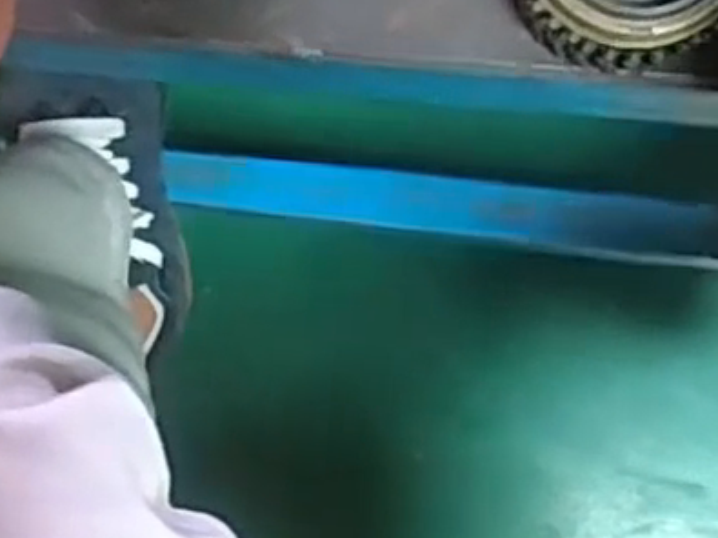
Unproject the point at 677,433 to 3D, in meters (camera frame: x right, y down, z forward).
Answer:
(0.279, 0.146, 1.061)

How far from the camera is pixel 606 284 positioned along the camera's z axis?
1039mm

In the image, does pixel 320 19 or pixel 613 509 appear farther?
pixel 613 509

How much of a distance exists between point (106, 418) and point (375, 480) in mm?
751

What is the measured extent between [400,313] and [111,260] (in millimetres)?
466

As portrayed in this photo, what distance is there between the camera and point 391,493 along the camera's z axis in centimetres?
108.6

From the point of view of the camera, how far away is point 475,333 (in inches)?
42.09

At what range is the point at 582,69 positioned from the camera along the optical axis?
0.357 meters

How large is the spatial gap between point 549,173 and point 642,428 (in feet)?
1.030

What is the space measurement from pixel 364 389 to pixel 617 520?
250 mm

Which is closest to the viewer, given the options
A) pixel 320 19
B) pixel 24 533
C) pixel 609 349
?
pixel 24 533

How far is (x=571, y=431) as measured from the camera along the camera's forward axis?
1.059 m

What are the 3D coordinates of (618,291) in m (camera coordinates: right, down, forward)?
(0.225, 0.020, 1.041)

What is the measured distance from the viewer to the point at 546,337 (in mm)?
1057

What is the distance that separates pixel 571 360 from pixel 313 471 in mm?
256

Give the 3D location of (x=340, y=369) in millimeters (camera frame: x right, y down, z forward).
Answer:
(-18, 94, 1083)

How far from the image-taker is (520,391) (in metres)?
1.068

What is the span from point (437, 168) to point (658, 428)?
343 millimetres

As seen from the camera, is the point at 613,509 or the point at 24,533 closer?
the point at 24,533

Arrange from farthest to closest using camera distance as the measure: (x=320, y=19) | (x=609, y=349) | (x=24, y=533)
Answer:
(x=609, y=349) → (x=320, y=19) → (x=24, y=533)

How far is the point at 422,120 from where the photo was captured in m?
0.885

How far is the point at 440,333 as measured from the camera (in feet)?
3.522
